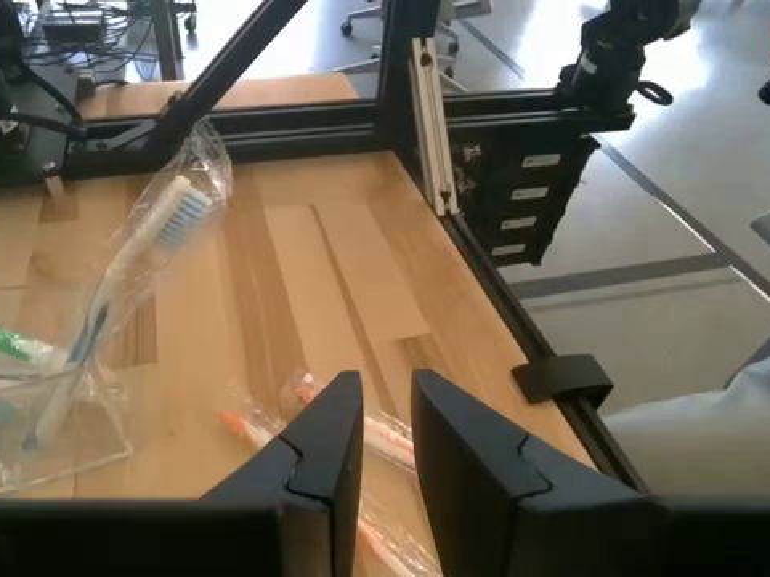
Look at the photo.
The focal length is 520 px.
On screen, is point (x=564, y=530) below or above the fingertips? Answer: Below
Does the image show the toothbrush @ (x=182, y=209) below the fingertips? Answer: No
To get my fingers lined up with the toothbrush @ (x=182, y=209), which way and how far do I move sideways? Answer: Left: 6.7 cm
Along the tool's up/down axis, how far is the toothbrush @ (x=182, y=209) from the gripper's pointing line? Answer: Up: 2.1 cm
